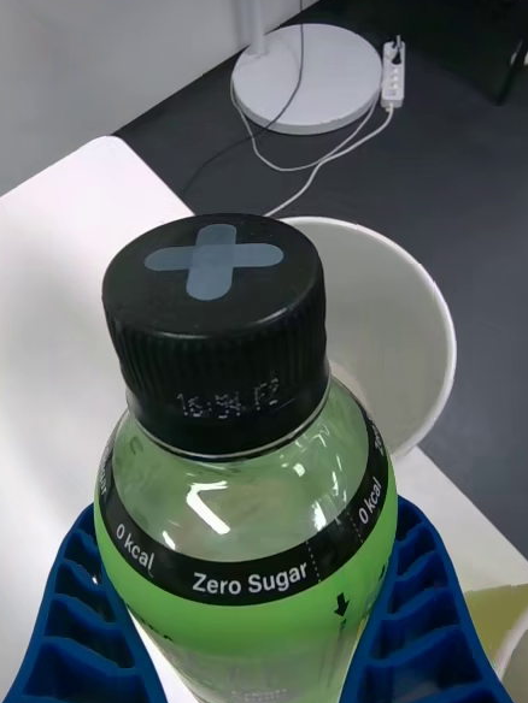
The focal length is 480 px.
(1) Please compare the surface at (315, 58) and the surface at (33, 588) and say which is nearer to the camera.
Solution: It looks like the surface at (33, 588) is nearer.
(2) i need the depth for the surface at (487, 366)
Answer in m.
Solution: The depth is 1.31 metres.
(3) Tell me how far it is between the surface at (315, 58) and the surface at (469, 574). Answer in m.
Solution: It's about 1.91 metres.
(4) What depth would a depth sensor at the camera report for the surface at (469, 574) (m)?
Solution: 0.47 metres or so.
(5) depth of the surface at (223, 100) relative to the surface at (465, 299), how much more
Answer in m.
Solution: 0.43 metres farther.
